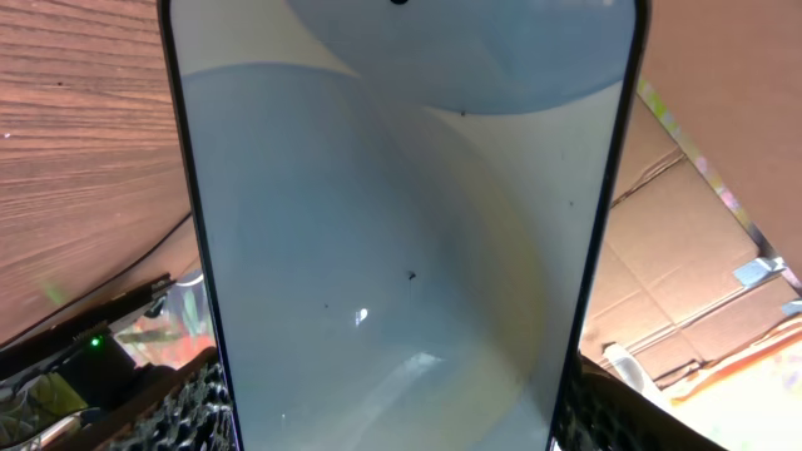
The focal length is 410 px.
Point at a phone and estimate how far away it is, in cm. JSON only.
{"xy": [402, 125], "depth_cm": 7.0}
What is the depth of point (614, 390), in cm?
7.2
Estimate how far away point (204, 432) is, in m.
0.080
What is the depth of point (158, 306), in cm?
61.3
